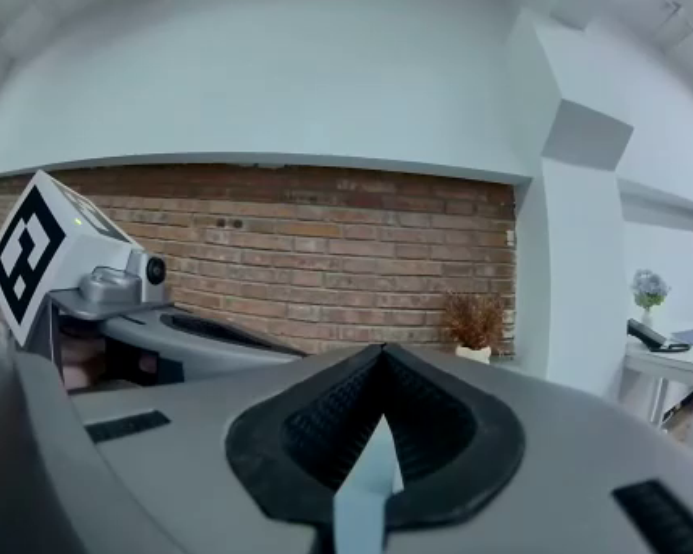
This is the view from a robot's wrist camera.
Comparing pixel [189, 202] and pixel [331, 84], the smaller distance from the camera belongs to pixel [331, 84].
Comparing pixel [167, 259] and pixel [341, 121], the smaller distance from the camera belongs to pixel [341, 121].
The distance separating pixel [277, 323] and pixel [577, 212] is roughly 113.8 centimeters.
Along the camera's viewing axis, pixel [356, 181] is 84.9 centimeters out.
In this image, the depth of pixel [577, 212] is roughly 60.2 centimeters.
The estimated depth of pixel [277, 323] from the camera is 88.4 centimeters.
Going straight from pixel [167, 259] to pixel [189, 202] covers 24.6 centimeters.
